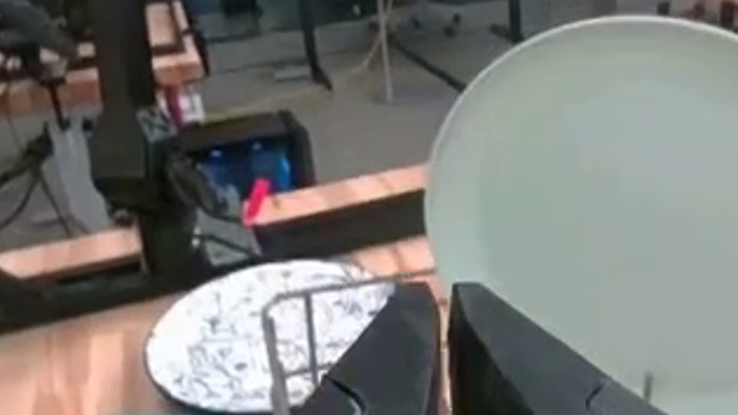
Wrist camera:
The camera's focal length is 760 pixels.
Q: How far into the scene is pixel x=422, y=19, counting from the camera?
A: The distance between the lens and pixel x=422, y=19 is 199.2 inches.
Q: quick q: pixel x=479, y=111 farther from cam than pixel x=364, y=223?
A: No
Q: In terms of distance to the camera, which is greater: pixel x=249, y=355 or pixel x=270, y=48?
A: Of pixel x=249, y=355 and pixel x=270, y=48, the more remote from the camera is pixel x=270, y=48.
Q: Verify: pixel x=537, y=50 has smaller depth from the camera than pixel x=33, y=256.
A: Yes
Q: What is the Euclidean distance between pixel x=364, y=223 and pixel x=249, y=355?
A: distance from pixel x=364, y=223 to pixel x=249, y=355 is roughly 10.1 inches
